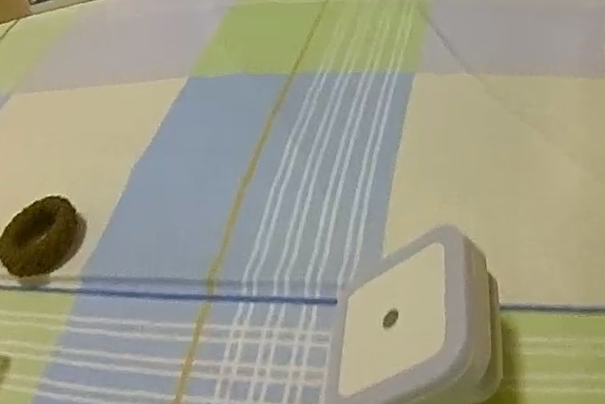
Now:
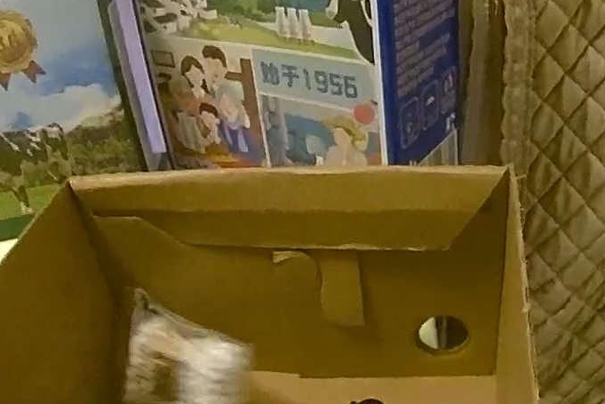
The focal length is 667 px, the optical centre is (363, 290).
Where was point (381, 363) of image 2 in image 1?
out of view
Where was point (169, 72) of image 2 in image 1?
out of view
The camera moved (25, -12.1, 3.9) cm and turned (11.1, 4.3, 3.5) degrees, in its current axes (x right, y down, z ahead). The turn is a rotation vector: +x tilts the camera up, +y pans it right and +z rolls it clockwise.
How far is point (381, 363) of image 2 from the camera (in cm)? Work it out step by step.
In image 1: out of view, so can't triangulate
Depth by eye ≈ 34.5 cm
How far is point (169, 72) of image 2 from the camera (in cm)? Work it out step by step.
In image 1: out of view, so can't triangulate
Depth by eye ≈ 46.5 cm
